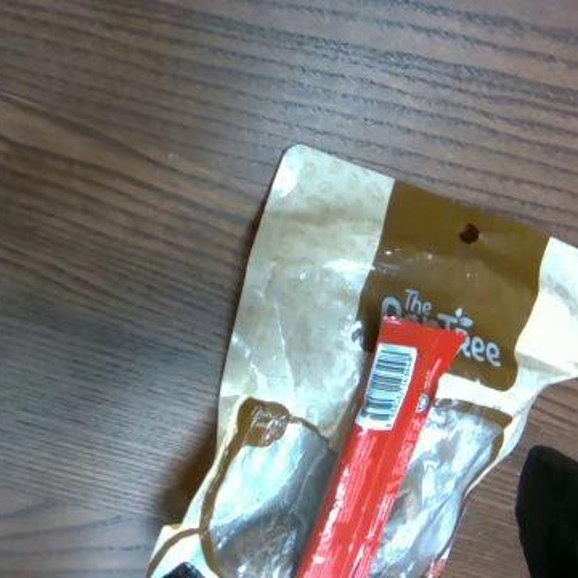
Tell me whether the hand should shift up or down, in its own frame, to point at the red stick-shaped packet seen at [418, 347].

For pointing at the red stick-shaped packet seen at [418, 347], the required vertical shift in the tool frame is down.

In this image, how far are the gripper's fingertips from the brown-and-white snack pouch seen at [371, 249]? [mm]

About 126 mm.

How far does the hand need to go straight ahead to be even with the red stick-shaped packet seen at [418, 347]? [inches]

About 3.6 in, forward only.

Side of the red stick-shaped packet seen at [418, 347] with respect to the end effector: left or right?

It's right for the red stick-shaped packet seen at [418, 347].

